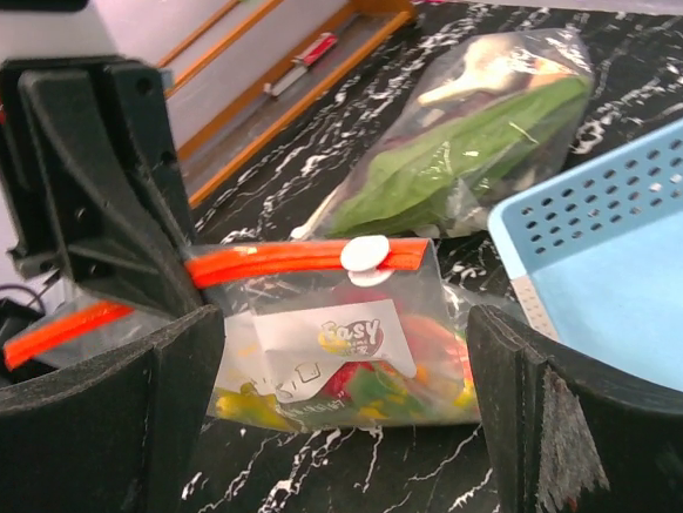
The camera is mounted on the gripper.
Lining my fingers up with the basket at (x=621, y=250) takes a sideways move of 204 mm right.
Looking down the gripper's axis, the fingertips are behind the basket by 145 mm.
